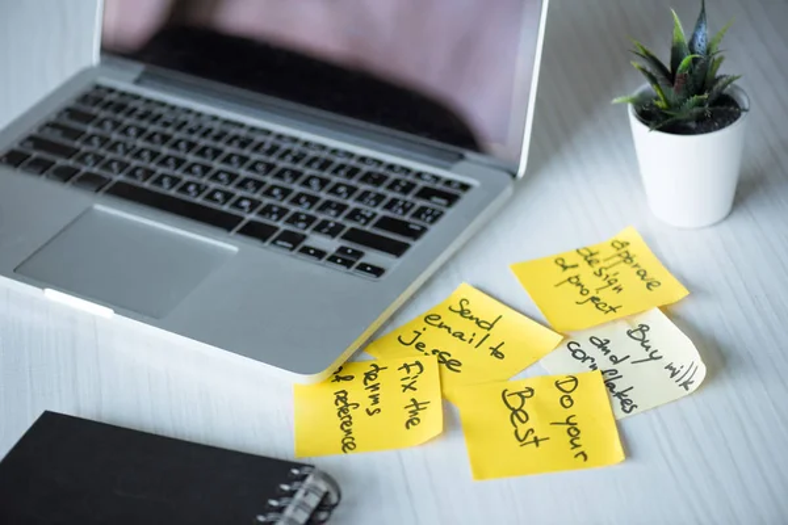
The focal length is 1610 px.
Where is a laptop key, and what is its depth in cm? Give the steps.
Location: (175, 205)
Edge pixels: (109, 187), (239, 223)
Apparent span = sqrt((239 - 109)^2 + (223 - 187)^2) = 135 px
Actual span: about 8.0 cm
Distance from the camera = focal length * actual span / apparent span = 1610 * 8.0 / 135 = 95.4 cm
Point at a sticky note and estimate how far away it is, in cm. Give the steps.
Location: (470, 339)
Edge pixels: (373, 341), (560, 339)
Apparent span = sqrt((560 - 373)^2 + (341 - 339)^2) = 187 px
Actual span: about 10.1 cm
Distance from the camera = focal length * actual span / apparent span = 1610 * 10.1 / 187 = 87.0 cm
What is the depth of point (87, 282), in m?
0.909
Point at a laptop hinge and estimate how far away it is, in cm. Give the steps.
Location: (298, 116)
Edge pixels: (141, 74), (464, 158)
Apparent span = sqrt((464 - 141)^2 + (158 - 74)^2) = 334 px
Actual span: about 20.7 cm
Distance from the camera = focal length * actual span / apparent span = 1610 * 20.7 / 334 = 99.8 cm
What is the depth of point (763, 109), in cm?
100.2
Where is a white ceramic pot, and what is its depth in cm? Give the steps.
Location: (691, 168)
Edge pixels: (654, 214), (746, 95)
Apparent span = sqrt((746 - 654)^2 + (214 - 95)^2) = 150 px
Actual span: about 8.4 cm
Distance from the camera = focal length * actual span / apparent span = 1610 * 8.4 / 150 = 90.2 cm
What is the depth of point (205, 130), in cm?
100.5
